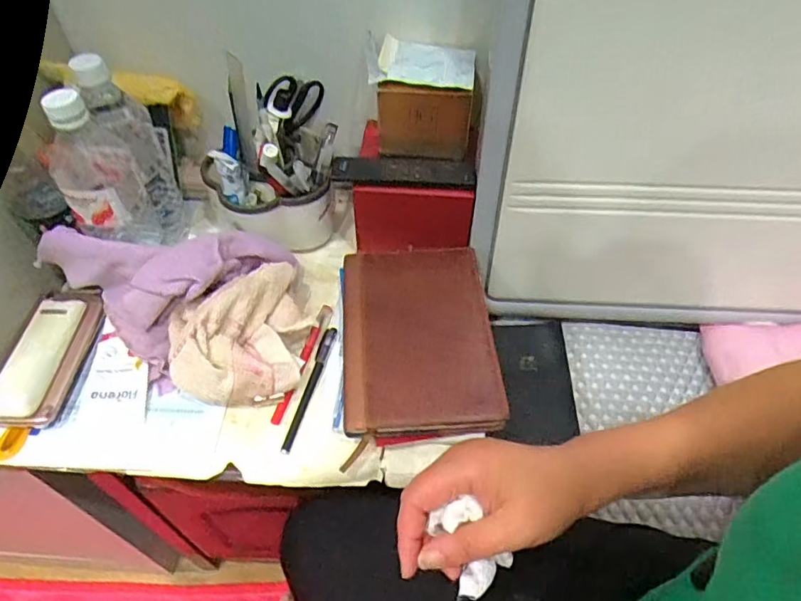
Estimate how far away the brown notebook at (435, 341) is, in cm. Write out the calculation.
Opposite edges: (425, 249), (425, 431)
Physical size parallel to the image plane ≈ 18.2 cm
Size in pixels = 431 − 249 = 182 px
Focal length ≈ 530 px
Depth = focal length × physical size / size in pixels = 530 × 18.2 / 182 = 53.0 cm
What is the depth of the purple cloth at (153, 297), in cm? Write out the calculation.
Opposite edges: (37, 259), (296, 259)
Physical size parallel to the image plane ≈ 26.7 cm
Size in pixels = 296 − 37 = 259 px
Depth = focal length × physical size / size in pixels = 530 × 26.7 / 259 = 54.6 cm
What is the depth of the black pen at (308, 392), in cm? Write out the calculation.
Opposite edges: (333, 327), (282, 452)
Physical size parallel to the image plane ≈ 13.4 cm
Size in pixels = √((333 − 282)² + (452 − 327)²) = 135 px
Depth = focal length × physical size / size in pixels = 530 × 13.4 / 135 = 52.6 cm
